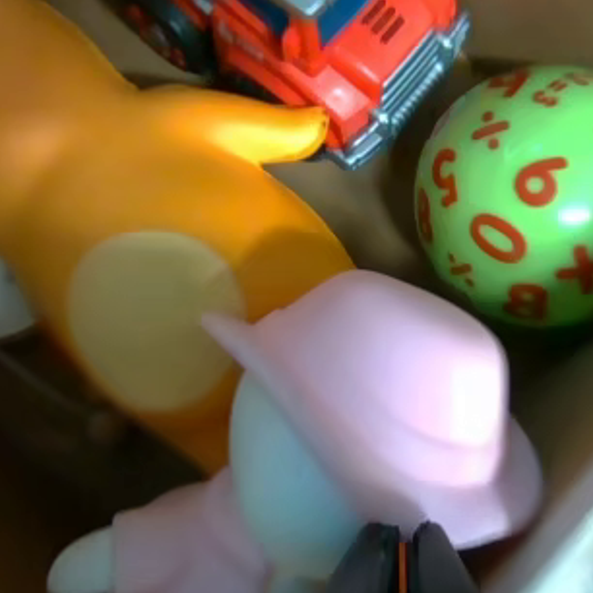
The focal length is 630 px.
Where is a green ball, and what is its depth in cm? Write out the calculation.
Location: (545, 200)
Edges: (545, 66), (545, 324)
Span in the image = 324 - 66 = 258 px
True span ≈ 6.2 cm
Depth = focal length * true span / span in the image = 630 * 6.2 / 258 = 15.1 cm
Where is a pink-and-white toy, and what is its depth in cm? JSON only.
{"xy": [376, 438], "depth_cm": 10.1}
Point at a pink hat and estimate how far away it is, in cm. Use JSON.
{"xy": [376, 363], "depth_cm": 10.4}
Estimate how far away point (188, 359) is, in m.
0.132
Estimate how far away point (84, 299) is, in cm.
13.2
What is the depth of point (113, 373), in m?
0.134
